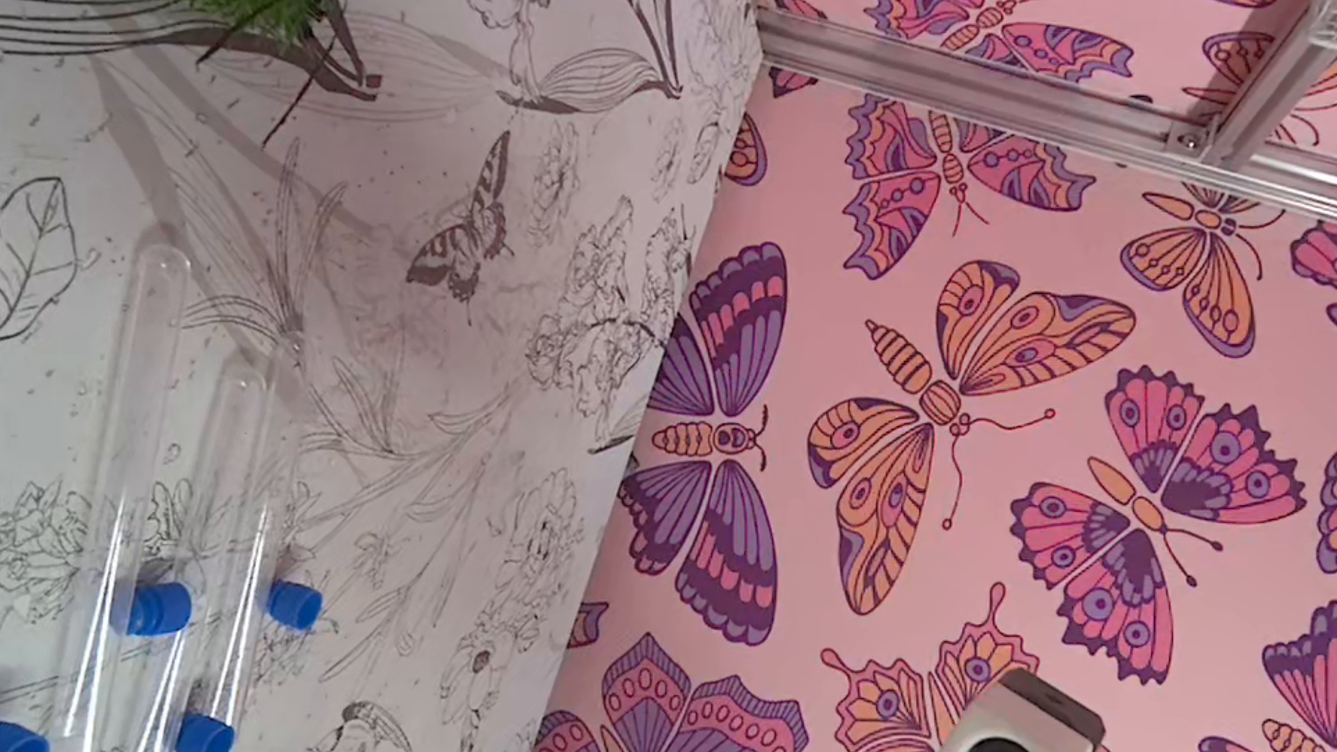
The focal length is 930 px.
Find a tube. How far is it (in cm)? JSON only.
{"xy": [146, 336], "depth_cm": 28.0}
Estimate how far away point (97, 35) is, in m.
0.242
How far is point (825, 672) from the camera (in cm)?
78.0
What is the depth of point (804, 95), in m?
0.853
